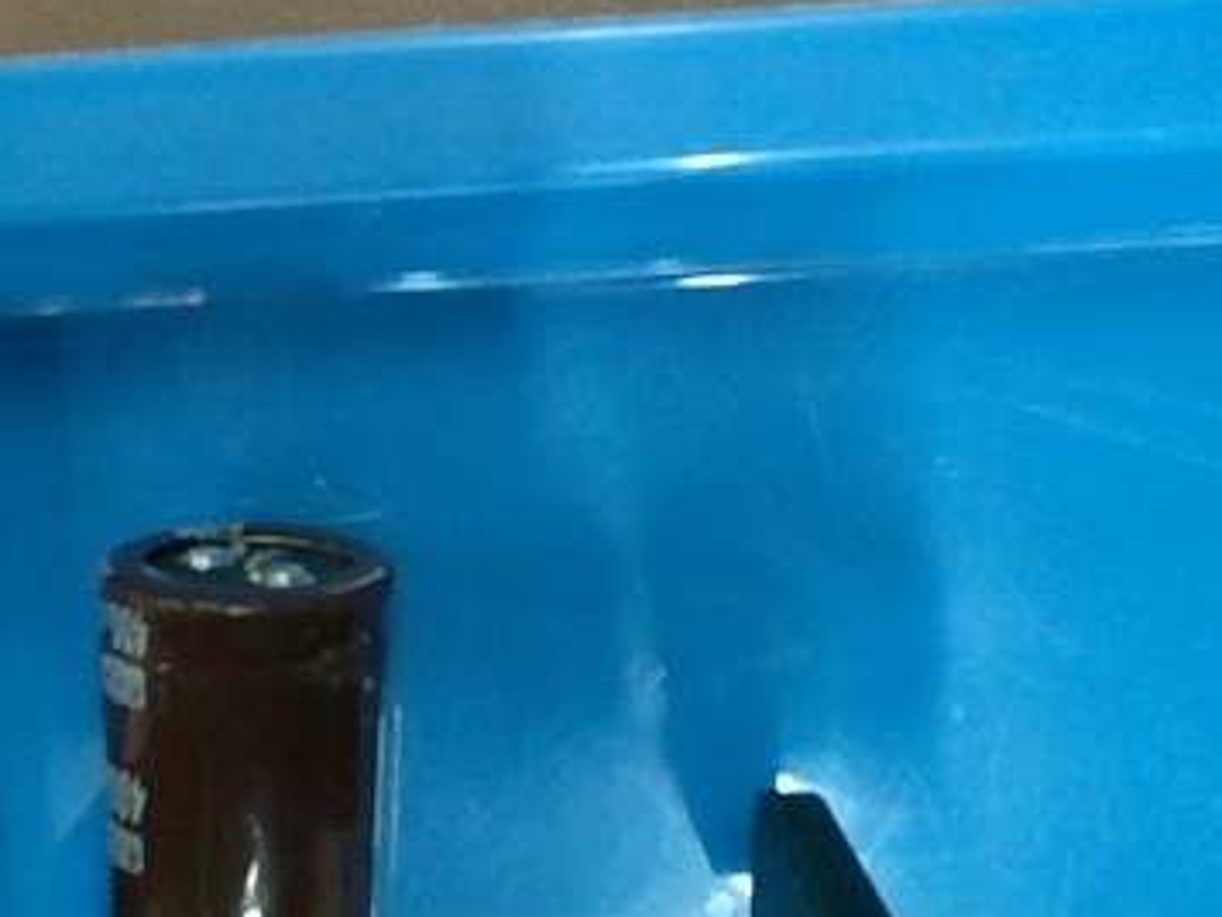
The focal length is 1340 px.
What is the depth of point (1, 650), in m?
0.15
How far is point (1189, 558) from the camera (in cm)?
14.8
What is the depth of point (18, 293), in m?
0.14
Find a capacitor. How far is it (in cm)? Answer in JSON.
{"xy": [235, 846], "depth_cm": 12.6}
